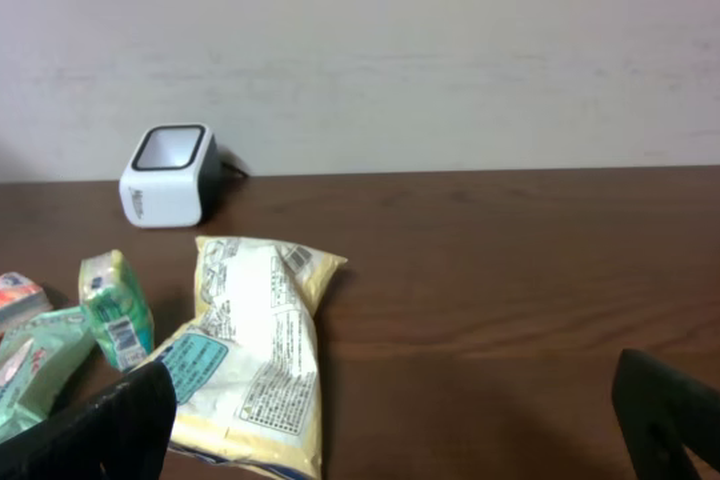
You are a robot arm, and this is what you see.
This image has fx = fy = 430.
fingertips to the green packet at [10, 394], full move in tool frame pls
231 mm to the left, then 125 mm down, then 126 mm forward
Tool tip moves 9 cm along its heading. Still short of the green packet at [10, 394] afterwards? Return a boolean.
true
